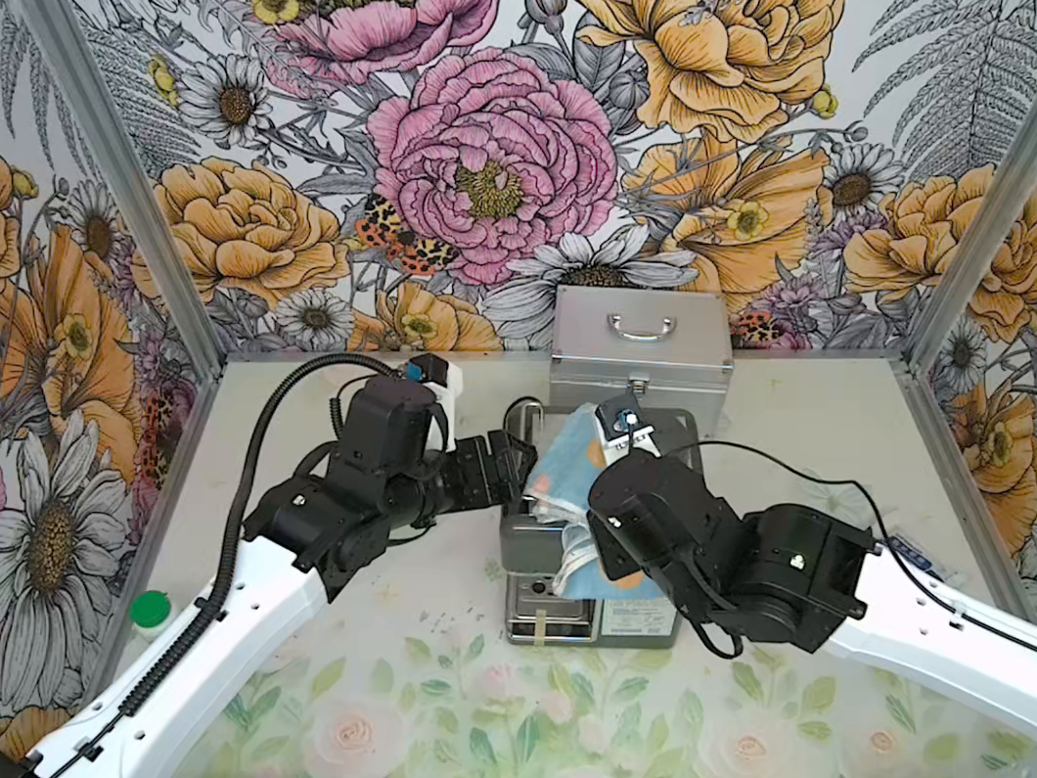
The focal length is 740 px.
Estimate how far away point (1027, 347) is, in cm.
101.3
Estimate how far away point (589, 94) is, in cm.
93.9
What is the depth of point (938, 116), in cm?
96.3
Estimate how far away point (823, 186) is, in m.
1.035
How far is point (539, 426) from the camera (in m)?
0.802
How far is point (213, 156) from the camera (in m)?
0.999
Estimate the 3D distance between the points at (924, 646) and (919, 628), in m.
0.010
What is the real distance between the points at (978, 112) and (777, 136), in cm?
25.4
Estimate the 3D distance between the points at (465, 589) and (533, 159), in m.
0.580
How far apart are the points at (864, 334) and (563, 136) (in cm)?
63.4
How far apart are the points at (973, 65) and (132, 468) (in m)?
1.225
